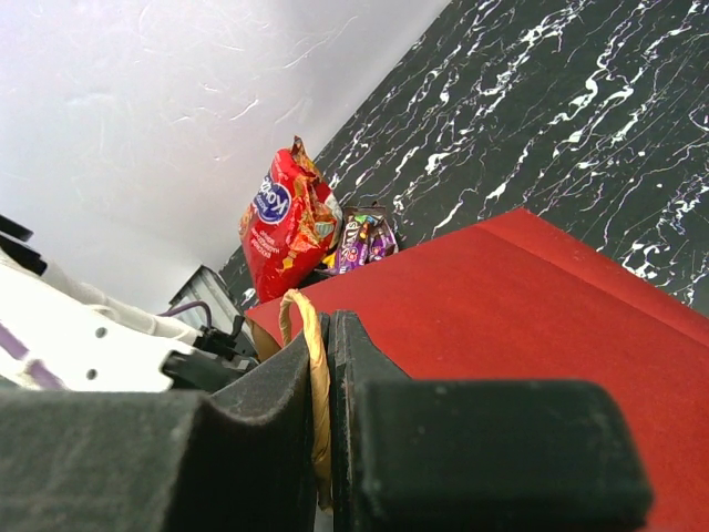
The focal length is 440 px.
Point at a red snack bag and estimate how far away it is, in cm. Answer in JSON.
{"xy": [289, 227], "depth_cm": 61.9}
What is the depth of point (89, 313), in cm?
23.6
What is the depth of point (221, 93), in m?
0.704
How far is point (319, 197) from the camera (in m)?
0.607
